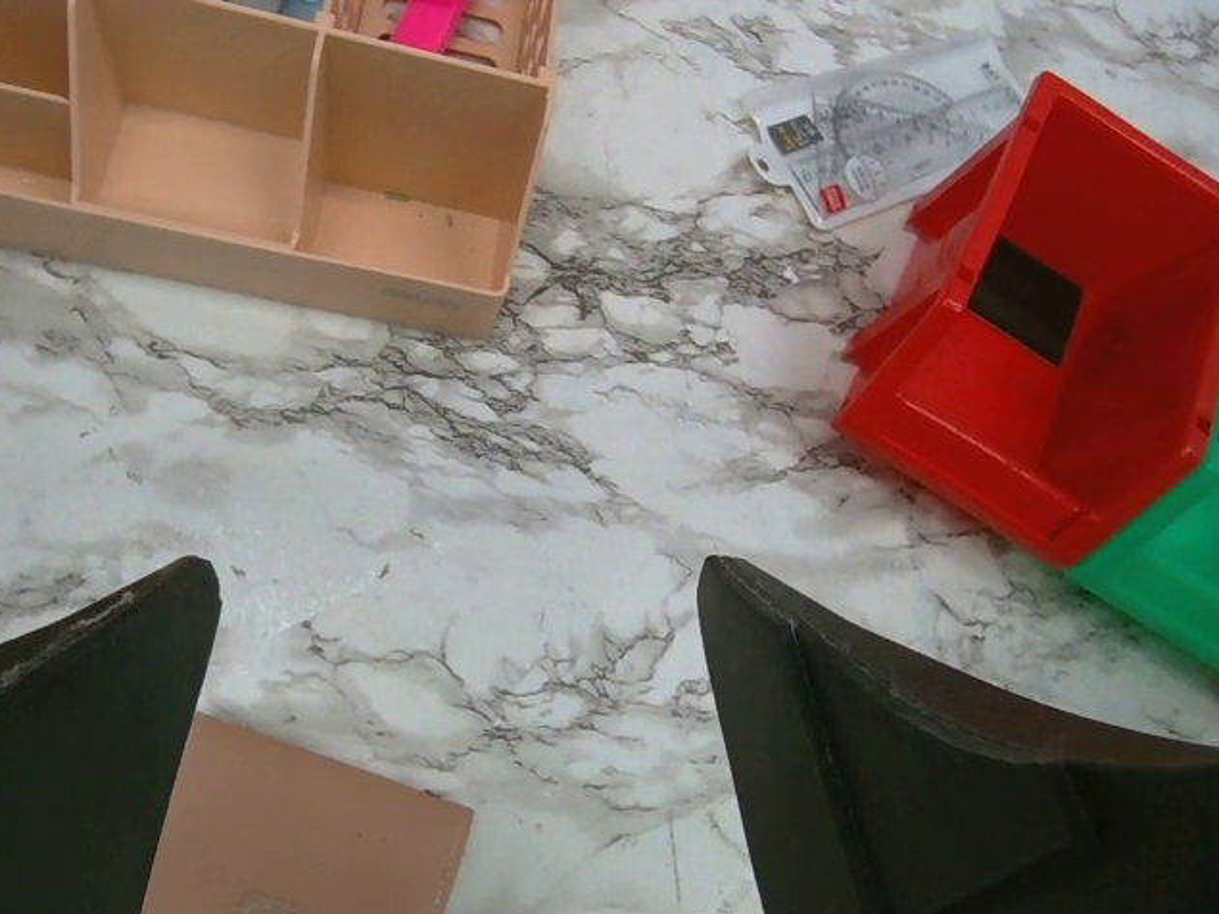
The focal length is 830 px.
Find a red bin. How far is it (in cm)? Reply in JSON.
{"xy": [1039, 356], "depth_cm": 41.3}
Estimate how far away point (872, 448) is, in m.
0.356
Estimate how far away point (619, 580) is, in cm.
34.4
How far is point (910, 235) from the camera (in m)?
0.424
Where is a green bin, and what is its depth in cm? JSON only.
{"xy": [1214, 615], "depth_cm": 34.5}
